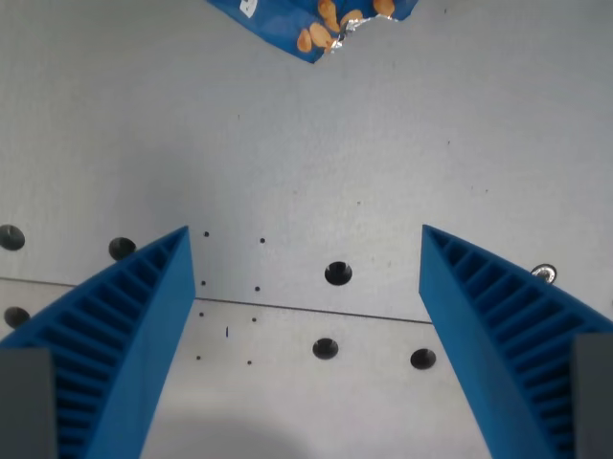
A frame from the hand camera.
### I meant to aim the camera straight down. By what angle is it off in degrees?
25

